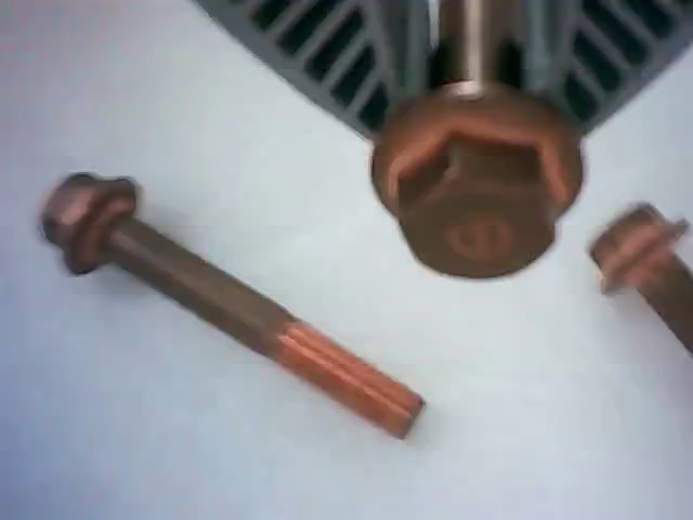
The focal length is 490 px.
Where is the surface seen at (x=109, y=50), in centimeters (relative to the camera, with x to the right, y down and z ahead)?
(-8.2, -7.4, 18.1)

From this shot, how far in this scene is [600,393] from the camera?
22.5cm

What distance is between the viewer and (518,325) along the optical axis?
22.4 centimetres

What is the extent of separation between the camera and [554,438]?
0.740 feet

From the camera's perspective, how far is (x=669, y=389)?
0.225 metres

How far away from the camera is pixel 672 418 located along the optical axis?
0.224m

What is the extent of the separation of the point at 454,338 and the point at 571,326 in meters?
0.052

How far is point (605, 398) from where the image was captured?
22.5 cm

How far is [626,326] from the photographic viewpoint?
0.223 meters

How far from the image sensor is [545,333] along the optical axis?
0.224 meters

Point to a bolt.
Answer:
[475, 190]

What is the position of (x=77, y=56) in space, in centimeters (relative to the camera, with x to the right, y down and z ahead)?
(-9.5, -7.2, 18.2)

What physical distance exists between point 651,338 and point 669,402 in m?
0.031

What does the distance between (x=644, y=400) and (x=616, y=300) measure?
0.049 metres
